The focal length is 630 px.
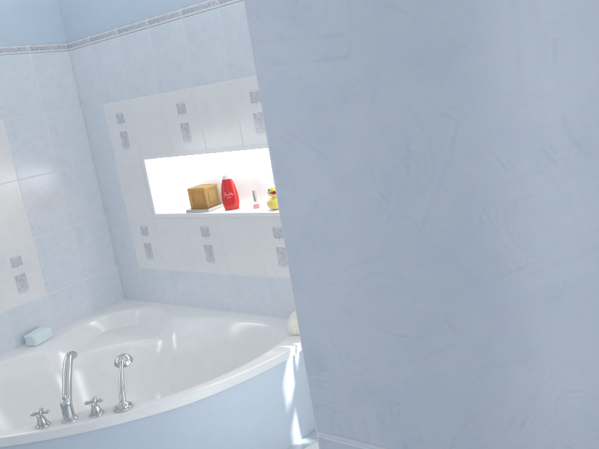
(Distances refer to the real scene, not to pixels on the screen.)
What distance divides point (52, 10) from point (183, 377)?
221 centimetres

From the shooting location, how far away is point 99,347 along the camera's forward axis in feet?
11.3

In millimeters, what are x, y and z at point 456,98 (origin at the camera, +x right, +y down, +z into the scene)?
(85, -69, 342)

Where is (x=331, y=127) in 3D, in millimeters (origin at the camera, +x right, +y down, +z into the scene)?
(20, -61, 393)

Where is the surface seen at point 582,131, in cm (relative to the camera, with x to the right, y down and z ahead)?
(14, -5, 31)

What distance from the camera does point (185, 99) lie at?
3.20m

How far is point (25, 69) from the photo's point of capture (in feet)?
11.2

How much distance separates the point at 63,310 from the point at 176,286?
2.20ft

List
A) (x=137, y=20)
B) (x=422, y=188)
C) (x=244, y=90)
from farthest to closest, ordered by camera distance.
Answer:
(x=137, y=20) > (x=244, y=90) > (x=422, y=188)

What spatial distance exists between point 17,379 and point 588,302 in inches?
134

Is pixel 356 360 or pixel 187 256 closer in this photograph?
pixel 356 360

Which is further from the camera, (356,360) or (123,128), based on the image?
(123,128)

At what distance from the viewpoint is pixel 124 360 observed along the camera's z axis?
8.71 feet

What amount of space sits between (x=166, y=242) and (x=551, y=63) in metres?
3.41

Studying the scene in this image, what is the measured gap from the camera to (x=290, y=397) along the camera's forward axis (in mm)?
2852

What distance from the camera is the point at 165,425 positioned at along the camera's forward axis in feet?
8.29

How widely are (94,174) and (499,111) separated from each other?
3721 millimetres

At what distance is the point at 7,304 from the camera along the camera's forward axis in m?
3.35

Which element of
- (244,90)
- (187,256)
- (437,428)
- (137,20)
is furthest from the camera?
(187,256)

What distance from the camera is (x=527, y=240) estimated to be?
340mm

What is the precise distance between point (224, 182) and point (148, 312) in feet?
3.28

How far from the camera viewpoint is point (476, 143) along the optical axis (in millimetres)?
342

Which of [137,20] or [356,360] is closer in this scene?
[356,360]
